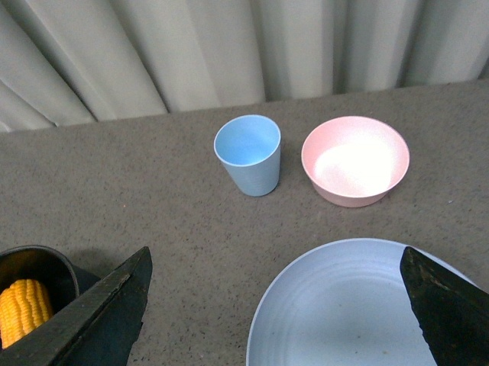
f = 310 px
1. If the arm on the image's left takes whichever of the two is further left, which does it take, the corn or the cup?
the corn
2. To start with the leftmost of the two items in the image, which should the arm pick up, the corn or the cup?
the corn
3. Swinging the camera to the right, is the plate at pixel (x=335, y=309) lost from view later or earlier than the middle of the current shot?
later
4. Sorting the cup and the corn by pixel row counted from the top, smallest first, which ends up first in the list: the corn or the cup?
the cup
5. Ranking the objects by how close they appear to the image's bottom edge, closest first, does the cup rank above the corn?
no
